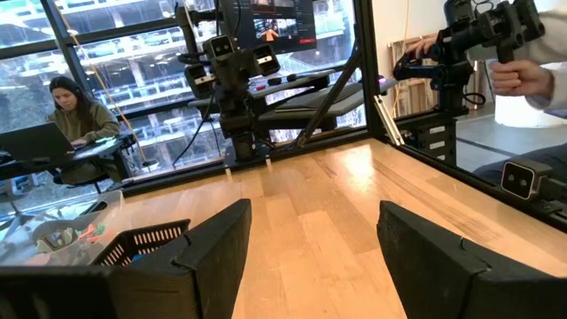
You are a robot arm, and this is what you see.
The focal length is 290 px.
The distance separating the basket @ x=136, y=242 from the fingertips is 41.7 cm.
